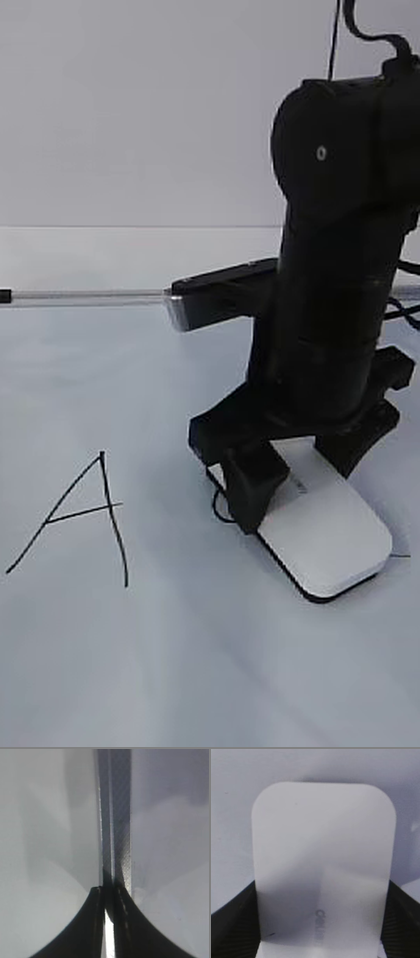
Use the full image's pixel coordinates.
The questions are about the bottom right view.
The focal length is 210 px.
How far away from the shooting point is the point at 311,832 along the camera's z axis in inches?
3.62

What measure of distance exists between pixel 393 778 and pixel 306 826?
0.180 ft

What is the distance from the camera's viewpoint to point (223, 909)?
87mm

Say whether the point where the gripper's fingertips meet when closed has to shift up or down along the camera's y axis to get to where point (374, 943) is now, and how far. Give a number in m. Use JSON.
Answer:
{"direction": "down", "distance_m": 0.023}

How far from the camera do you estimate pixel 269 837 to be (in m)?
0.09

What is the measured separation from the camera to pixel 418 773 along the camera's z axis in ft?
0.35

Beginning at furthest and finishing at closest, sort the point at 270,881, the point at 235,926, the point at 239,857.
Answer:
the point at 239,857 > the point at 270,881 > the point at 235,926

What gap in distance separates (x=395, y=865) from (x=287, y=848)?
0.07 meters

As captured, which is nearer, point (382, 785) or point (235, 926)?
point (235, 926)

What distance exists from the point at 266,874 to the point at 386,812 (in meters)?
0.06

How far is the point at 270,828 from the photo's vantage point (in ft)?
0.30

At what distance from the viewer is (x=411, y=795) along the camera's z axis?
0.366 ft

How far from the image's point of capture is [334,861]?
9.5 cm

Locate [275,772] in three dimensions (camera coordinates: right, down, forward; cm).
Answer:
(-2.2, -4.4, 11.7)

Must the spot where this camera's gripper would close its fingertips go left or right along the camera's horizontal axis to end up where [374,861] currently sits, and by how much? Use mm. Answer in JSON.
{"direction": "right", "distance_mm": 23}

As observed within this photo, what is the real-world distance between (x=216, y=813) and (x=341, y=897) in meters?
0.09

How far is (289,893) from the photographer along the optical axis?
0.333 feet

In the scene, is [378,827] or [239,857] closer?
[378,827]

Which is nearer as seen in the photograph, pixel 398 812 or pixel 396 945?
pixel 396 945

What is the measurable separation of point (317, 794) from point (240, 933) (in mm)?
62

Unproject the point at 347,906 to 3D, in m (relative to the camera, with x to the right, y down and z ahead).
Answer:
(0.015, 0.025, 0.101)

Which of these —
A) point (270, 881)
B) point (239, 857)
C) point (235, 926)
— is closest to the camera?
point (235, 926)

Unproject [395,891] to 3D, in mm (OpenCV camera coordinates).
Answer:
(37, 17, 98)

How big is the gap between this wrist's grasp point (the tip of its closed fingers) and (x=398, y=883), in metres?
0.05

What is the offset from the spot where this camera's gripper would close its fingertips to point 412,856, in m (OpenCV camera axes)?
(0.055, -0.019, 0.004)

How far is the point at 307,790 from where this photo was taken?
0.09m
